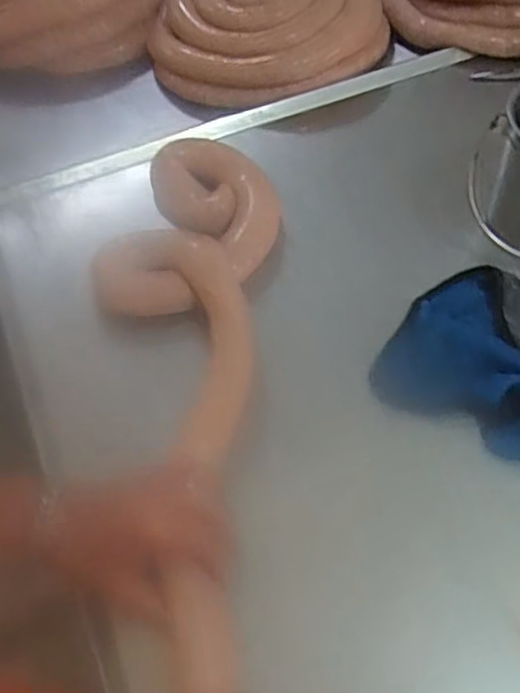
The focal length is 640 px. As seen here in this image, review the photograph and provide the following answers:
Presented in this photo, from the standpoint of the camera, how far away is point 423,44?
81.2cm

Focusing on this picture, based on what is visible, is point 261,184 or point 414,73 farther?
point 414,73

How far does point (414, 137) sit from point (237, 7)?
0.276 meters

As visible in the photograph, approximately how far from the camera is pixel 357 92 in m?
0.776

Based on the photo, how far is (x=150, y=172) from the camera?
692 mm

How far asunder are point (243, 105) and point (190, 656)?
60.6 centimetres

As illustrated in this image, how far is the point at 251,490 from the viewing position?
59.1 cm

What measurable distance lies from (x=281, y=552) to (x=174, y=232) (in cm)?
31.2

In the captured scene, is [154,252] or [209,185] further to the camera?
[209,185]

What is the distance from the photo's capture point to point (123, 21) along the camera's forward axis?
2.645ft

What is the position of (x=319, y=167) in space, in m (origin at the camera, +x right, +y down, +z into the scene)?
(0.073, -0.221, 0.773)

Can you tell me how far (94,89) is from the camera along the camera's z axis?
791 millimetres

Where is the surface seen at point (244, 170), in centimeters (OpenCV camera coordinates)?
(-1.6, -18.9, 67.2)

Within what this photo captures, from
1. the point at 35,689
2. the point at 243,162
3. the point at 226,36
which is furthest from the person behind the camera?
the point at 226,36

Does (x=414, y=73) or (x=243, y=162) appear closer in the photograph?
(x=243, y=162)

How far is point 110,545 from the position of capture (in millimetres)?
436

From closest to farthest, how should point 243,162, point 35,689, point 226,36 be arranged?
point 35,689
point 243,162
point 226,36

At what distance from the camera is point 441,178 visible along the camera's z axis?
0.768m

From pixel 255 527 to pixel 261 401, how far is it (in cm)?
11.3

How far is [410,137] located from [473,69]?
0.139 meters

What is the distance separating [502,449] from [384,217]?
35.2 cm

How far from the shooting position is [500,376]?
1.766ft

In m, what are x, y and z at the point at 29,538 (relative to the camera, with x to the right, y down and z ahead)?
(-0.149, 0.124, 0.427)
